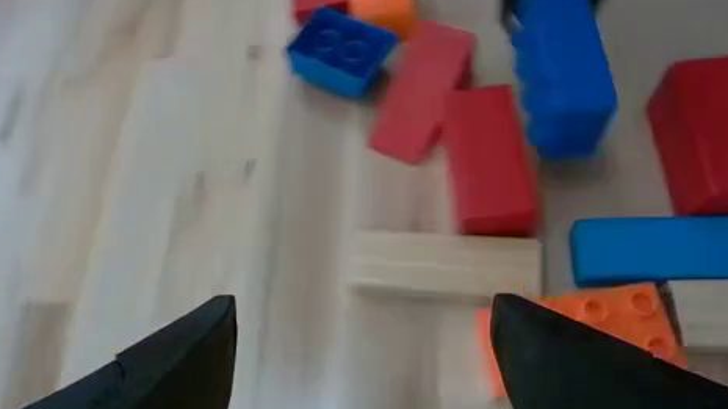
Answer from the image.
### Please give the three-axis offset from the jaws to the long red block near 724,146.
140 millimeters to the right, 22 millimeters up, 88 millimeters forward.

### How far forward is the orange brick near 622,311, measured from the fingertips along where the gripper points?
62 millimeters.

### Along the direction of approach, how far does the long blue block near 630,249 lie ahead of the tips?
82 millimeters.

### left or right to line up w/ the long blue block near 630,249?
Right.

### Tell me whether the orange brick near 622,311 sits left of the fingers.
No.

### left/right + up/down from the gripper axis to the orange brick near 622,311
98 millimeters to the right, 32 millimeters down.

